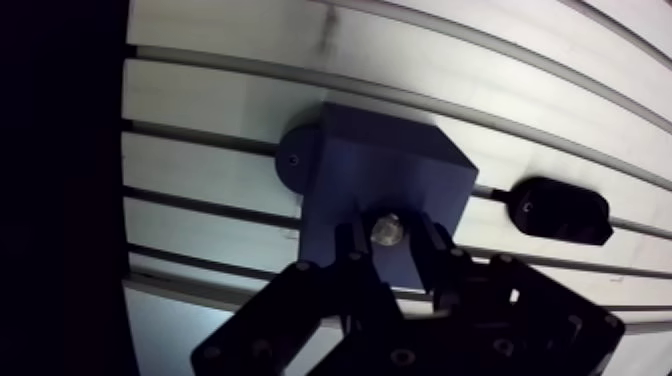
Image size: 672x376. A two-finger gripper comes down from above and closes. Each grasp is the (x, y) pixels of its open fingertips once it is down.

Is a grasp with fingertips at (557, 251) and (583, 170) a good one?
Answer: Yes

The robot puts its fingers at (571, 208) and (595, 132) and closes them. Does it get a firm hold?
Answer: No

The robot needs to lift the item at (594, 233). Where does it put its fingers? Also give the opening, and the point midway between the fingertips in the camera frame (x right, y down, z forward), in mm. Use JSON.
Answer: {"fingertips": [[555, 242], [574, 179]], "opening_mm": 56, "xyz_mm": [188, 16, 253]}

